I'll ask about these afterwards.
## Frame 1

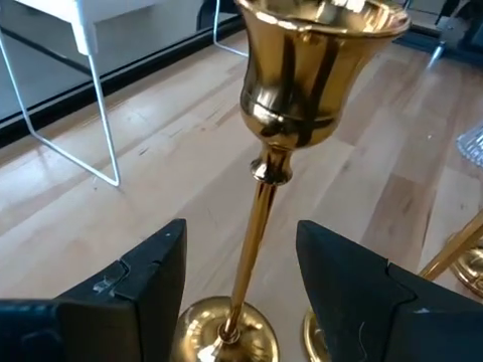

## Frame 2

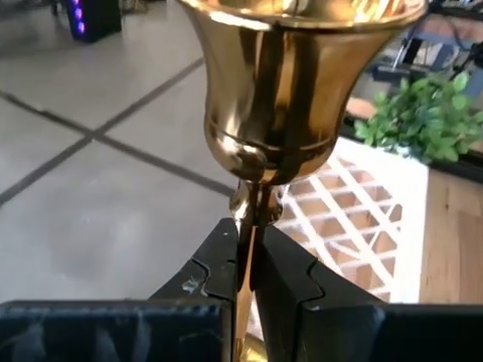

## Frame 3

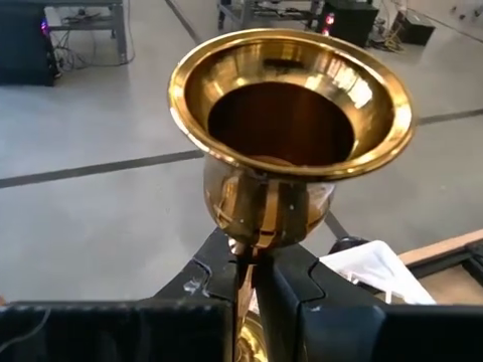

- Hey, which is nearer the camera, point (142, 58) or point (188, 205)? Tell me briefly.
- Of point (142, 58) and point (188, 205), the camera is closer to point (188, 205).
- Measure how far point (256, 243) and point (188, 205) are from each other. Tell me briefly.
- The straight-line distance between point (256, 243) and point (188, 205) is 164.0 cm.
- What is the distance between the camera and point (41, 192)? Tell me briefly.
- The z-distance from the camera to point (41, 192) is 160.5 cm.
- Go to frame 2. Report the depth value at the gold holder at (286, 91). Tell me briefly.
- The distance from the camera to the gold holder at (286, 91) is 6.8 cm.
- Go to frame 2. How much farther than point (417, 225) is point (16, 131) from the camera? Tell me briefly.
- How much farther point (16, 131) is than point (417, 225) from the camera: 163.0 cm.
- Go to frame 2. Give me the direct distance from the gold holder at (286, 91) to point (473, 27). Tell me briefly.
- The gold holder at (286, 91) and point (473, 27) are 163.8 cm apart.
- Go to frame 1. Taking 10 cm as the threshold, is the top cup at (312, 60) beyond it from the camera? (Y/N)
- N.
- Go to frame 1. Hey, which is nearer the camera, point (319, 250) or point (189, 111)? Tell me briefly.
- Weighing point (319, 250) against point (189, 111) for camera distance, the nearer is point (319, 250).
